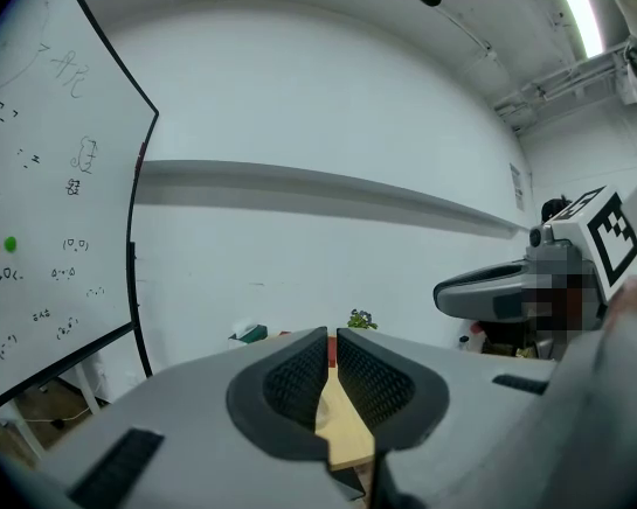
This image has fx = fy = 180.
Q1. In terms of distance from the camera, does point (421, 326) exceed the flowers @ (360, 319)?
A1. yes

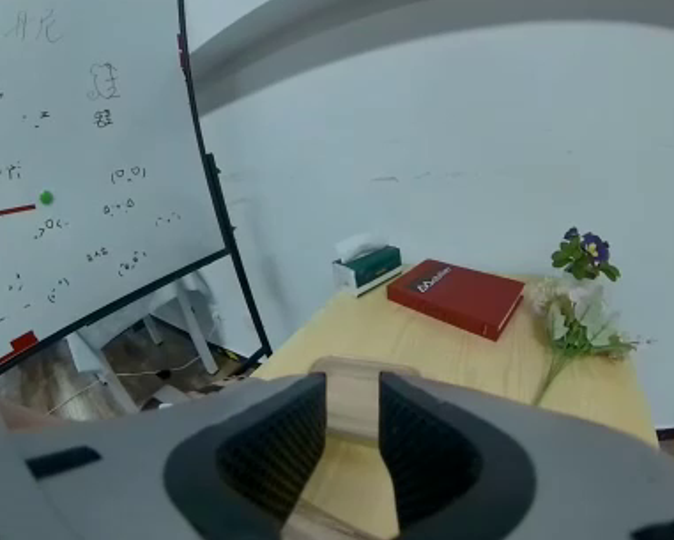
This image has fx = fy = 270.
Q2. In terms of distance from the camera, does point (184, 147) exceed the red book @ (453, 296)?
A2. yes

